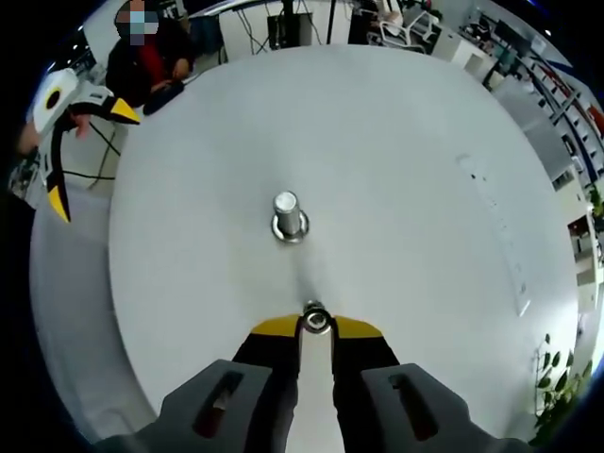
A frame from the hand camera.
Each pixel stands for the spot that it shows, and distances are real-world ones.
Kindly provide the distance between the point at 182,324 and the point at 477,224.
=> 0.39 m
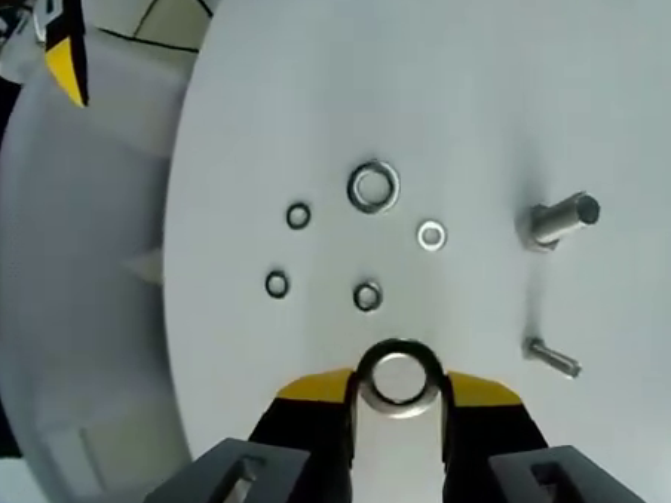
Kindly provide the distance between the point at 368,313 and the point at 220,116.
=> 0.20 m
